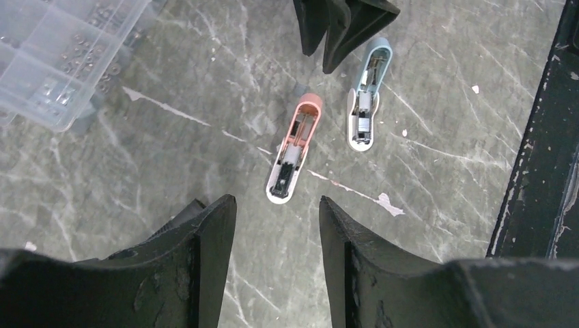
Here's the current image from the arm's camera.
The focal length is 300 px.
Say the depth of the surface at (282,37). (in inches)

13.1 inches.

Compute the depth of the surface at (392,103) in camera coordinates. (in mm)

334 millimetres.

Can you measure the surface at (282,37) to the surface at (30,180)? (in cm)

29.8 centimetres.

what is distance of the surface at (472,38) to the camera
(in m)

0.355 metres.

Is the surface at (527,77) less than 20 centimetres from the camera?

No.

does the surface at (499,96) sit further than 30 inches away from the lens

No.

